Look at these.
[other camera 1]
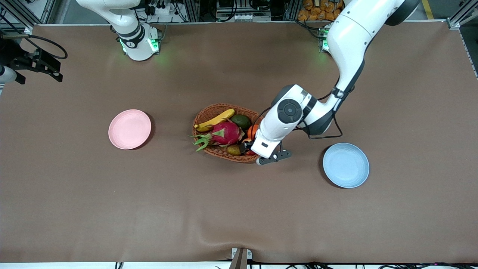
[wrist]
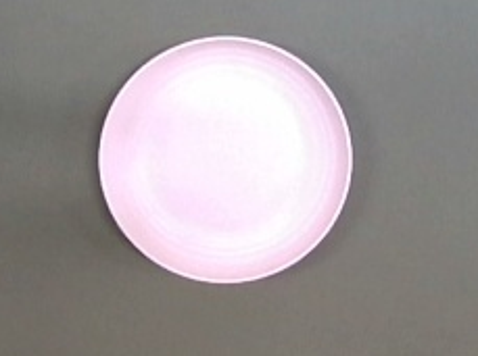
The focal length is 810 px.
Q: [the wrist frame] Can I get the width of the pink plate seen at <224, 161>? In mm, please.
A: around 197 mm
